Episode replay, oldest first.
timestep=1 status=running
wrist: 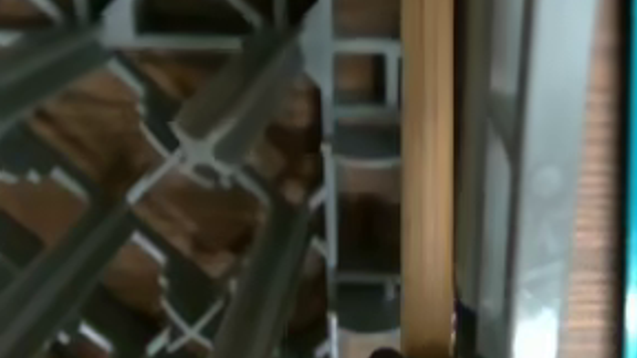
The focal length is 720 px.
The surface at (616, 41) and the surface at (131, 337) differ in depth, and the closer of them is the surface at (616, 41).
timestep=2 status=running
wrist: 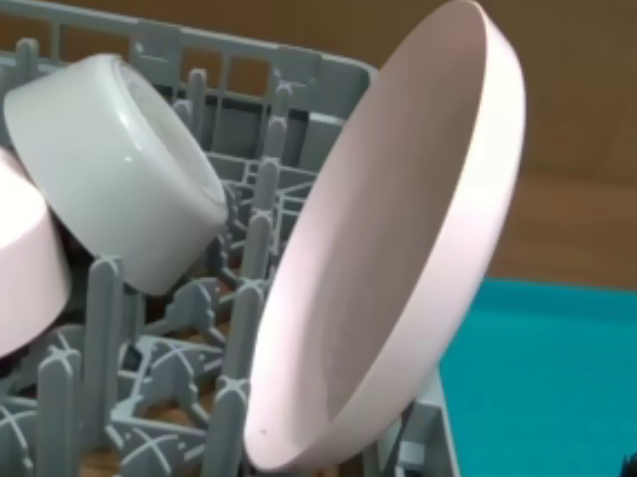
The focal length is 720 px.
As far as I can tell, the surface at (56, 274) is 28.4 centimeters from the camera.
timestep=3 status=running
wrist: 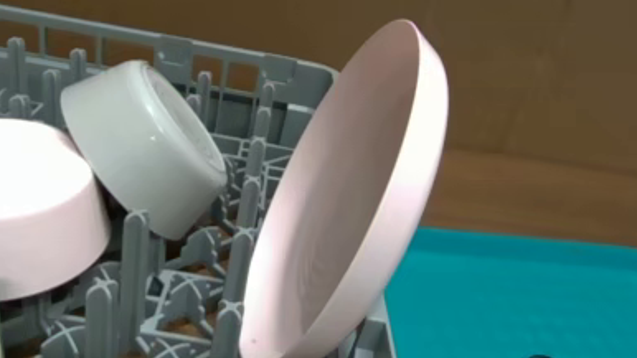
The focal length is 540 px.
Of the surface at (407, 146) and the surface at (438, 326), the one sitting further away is the surface at (438, 326).
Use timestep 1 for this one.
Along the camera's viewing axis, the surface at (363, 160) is 20.0 centimeters out.
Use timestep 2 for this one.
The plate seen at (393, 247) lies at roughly 28.3 centimeters from the camera.
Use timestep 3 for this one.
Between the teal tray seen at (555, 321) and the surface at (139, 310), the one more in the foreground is the surface at (139, 310).
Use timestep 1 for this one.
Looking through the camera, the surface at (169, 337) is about 24.1 centimeters away.
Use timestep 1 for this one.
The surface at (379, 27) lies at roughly 19.7 centimeters from the camera.
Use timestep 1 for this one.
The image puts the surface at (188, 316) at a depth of 21.6 centimeters.
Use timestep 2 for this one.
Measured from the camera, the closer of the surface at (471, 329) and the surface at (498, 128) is the surface at (498, 128).
